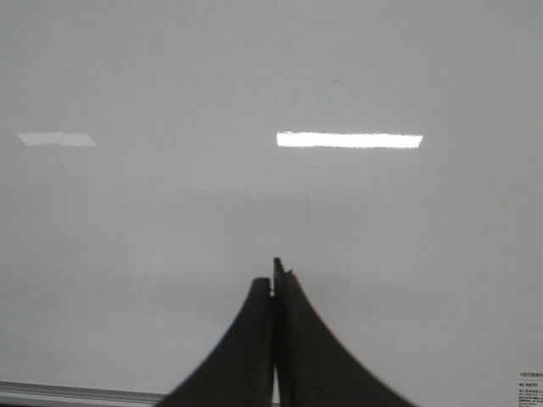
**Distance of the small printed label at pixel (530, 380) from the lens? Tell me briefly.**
32.1 centimetres or so.

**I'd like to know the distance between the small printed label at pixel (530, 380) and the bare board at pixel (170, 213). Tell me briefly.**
roughly 30.5 centimetres

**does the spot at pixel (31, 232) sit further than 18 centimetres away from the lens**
yes

